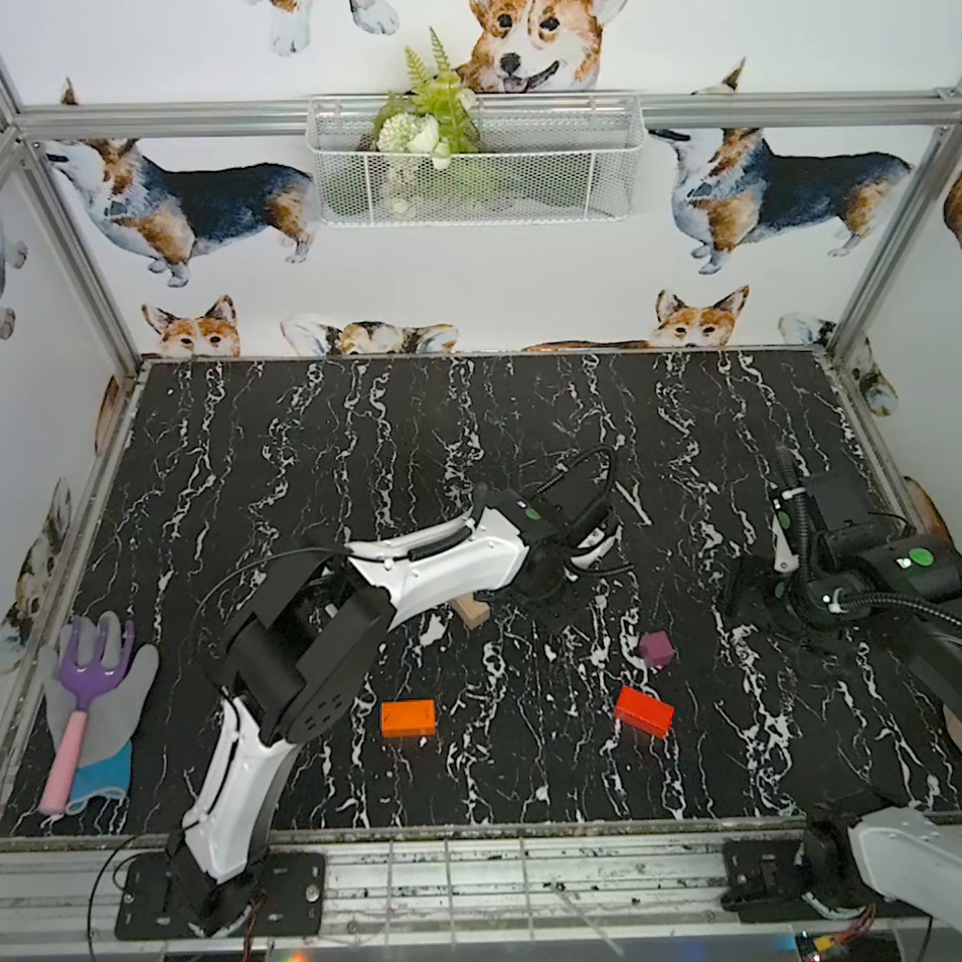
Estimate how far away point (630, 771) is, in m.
0.833
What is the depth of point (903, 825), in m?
0.624
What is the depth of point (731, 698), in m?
0.882
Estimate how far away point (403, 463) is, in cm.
110.9
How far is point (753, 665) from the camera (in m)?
0.907
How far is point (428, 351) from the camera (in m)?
1.280
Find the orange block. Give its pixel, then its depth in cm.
(402, 719), 85.1 cm
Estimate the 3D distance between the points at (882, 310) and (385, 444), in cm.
80.5
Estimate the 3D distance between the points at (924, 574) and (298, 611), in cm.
45.9
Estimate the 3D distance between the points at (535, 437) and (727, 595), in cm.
45.5
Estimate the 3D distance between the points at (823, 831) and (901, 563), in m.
0.301
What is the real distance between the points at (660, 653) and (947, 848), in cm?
35.0
